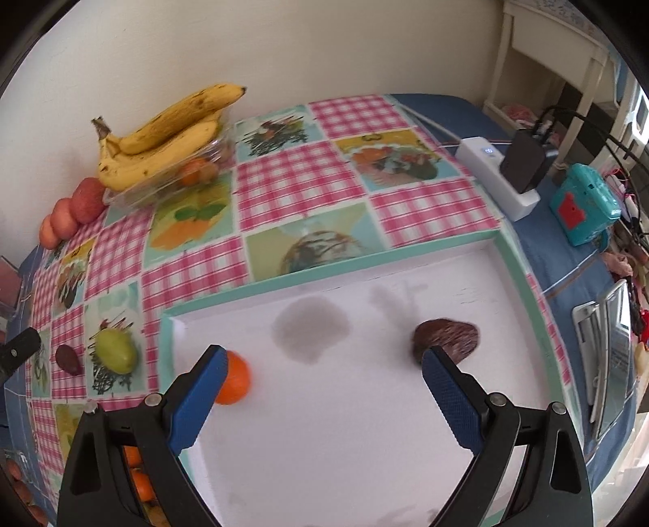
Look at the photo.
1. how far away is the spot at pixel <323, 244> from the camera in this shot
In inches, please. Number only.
8.0
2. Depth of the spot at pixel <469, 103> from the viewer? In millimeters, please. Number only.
329
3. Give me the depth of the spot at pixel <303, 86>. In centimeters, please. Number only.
30.1
